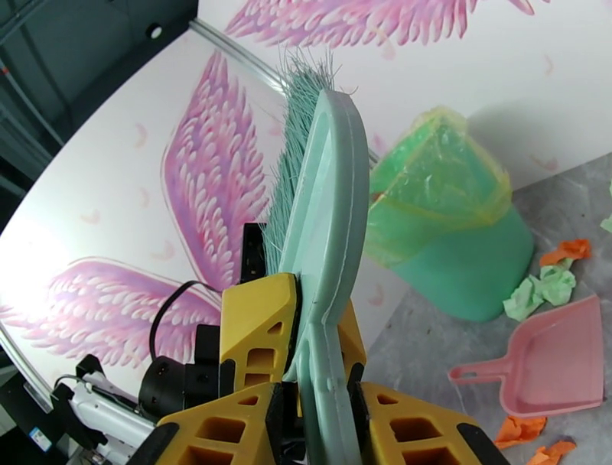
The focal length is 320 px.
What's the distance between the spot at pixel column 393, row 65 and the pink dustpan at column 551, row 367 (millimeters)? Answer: Straight-line distance, the spot at pixel column 393, row 65 to the pink dustpan at column 551, row 367: 578 mm.
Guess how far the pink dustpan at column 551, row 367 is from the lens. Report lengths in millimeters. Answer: From the lens, the pink dustpan at column 551, row 367 is about 263 mm away.
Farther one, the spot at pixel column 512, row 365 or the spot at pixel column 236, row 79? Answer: Between the spot at pixel column 512, row 365 and the spot at pixel column 236, row 79, the more distant from the lens is the spot at pixel column 236, row 79.
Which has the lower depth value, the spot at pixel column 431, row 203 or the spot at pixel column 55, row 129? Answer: When the spot at pixel column 431, row 203 and the spot at pixel column 55, row 129 are compared by distance to the camera, the closer is the spot at pixel column 431, row 203.
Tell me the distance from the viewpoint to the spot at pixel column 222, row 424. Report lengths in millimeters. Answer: Looking through the camera, the spot at pixel column 222, row 424 is about 71 mm away.
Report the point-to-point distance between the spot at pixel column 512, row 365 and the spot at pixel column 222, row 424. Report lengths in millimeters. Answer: Taking depth into account, the spot at pixel column 512, row 365 and the spot at pixel column 222, row 424 are 363 mm apart.
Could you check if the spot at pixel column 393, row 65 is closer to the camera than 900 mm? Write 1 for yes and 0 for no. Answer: 1
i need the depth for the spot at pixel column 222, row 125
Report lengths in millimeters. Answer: The camera depth at the spot at pixel column 222, row 125 is 756 mm.
